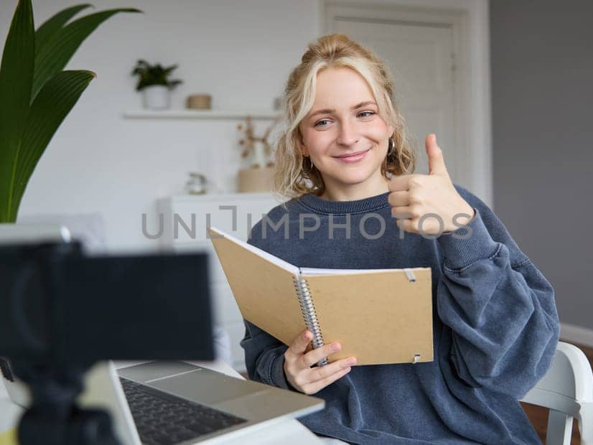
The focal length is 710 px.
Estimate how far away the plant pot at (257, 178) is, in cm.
388.3
